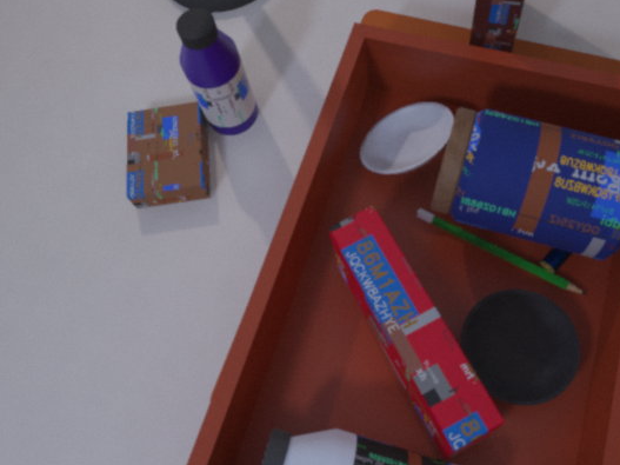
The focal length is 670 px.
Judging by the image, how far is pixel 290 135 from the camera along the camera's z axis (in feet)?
2.00

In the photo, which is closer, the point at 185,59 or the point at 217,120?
the point at 185,59

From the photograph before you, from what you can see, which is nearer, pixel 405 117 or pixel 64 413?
pixel 64 413

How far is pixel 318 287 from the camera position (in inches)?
21.64

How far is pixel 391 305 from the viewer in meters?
0.44

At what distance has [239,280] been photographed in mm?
564

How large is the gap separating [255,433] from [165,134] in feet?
0.87

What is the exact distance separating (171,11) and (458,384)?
1.563ft

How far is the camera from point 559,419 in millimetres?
489

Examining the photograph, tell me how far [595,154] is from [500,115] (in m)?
0.07

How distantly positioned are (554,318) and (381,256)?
0.15 metres

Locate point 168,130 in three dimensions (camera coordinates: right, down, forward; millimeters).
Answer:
(-125, -91, 596)

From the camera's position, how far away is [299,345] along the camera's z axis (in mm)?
534

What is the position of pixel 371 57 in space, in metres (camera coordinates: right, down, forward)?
(0.053, -0.151, 0.572)

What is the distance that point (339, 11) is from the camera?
65.7 centimetres

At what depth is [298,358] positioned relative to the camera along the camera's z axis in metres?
0.53
